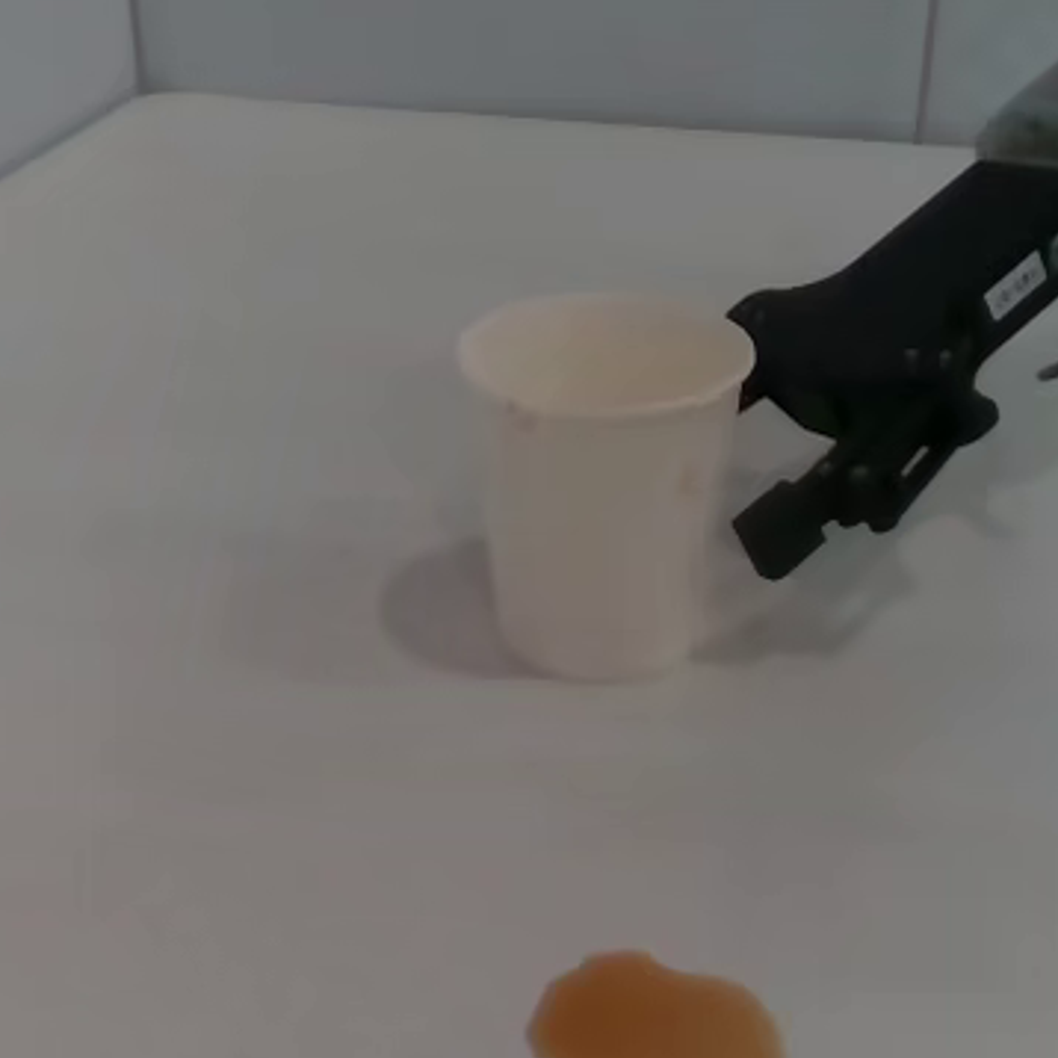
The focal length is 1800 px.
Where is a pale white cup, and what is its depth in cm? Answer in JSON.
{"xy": [604, 444], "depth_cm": 41.0}
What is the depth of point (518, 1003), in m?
0.354
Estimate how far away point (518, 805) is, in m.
0.408
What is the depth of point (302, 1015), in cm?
35.1
